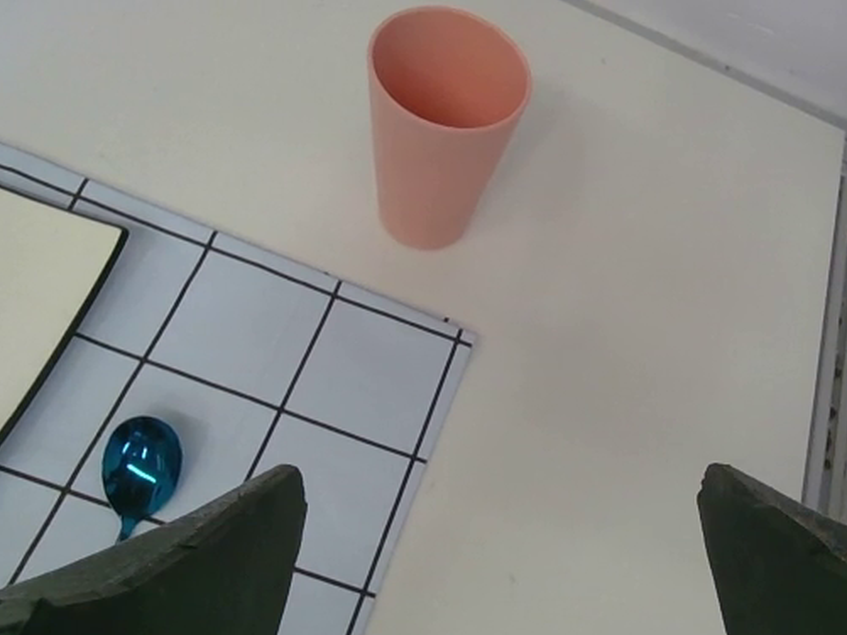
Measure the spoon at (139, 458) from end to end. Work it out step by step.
True size ≈ 4.9 cm
Opposite edges: (130, 420), (153, 511)
Apparent size = √((153 − 130)² + (511 − 420)²) = 94 px
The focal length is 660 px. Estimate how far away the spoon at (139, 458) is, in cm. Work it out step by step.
Depth = focal length × true size ÷ apparent size = 660 × 4.9 ÷ 94 = 34.4 cm
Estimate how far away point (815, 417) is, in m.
0.488
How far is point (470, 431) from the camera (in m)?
0.412
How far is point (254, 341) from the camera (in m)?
0.399
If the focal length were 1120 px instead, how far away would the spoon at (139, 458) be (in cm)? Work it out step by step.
Depth = focal length × true size ÷ apparent size = 1120 × 4.9 ÷ 94 = 58.4 cm
